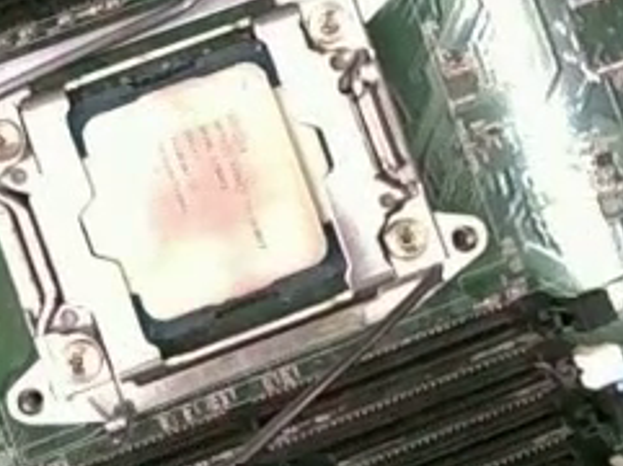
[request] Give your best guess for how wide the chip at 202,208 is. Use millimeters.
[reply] approx. 44 millimeters
